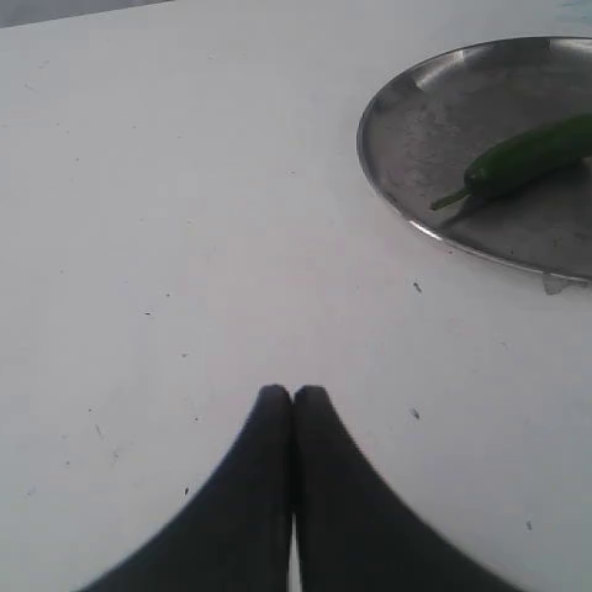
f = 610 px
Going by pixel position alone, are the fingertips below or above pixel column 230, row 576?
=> Above.
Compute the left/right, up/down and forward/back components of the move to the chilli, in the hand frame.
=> 13.9 centimeters right / 1.0 centimeters up / 24.5 centimeters forward.
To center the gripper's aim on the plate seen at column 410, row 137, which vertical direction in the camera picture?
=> Up.
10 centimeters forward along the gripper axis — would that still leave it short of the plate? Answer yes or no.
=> Yes.
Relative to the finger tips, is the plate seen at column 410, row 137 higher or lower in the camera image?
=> Higher.
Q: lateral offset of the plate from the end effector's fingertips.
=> 8.2 centimeters right.
